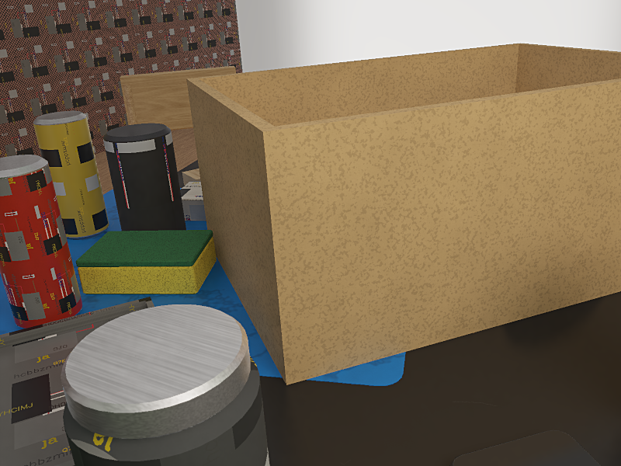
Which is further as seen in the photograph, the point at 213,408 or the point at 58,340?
the point at 58,340

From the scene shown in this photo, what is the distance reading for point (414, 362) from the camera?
40.0cm

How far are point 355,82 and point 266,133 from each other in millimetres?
302

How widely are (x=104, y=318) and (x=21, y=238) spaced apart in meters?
0.090

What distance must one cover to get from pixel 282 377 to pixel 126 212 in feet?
0.917

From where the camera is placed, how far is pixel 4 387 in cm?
39.6

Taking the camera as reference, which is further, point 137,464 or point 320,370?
point 320,370

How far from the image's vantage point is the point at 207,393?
20.1 cm

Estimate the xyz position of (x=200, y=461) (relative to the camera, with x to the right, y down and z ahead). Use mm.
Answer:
(-39, 81, 204)

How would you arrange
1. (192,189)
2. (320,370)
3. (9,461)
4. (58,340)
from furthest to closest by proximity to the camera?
(192,189), (58,340), (320,370), (9,461)

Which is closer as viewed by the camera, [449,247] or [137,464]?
[137,464]

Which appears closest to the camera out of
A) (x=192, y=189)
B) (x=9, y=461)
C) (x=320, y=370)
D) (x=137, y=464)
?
(x=137, y=464)

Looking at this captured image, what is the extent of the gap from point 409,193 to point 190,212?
36.5 centimetres

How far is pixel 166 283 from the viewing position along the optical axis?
505mm

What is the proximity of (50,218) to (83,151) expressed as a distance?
190 mm

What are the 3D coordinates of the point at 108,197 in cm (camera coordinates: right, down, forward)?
(-27.1, -4.7, 77.6)

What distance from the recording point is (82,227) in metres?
0.635

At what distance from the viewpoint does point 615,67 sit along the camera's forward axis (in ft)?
1.754

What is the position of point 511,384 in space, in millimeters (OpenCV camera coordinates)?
(129, 97, 372)

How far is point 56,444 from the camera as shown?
34.1cm

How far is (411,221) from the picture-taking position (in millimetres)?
374

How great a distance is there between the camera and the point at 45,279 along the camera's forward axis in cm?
45.0

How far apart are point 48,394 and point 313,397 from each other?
177 mm
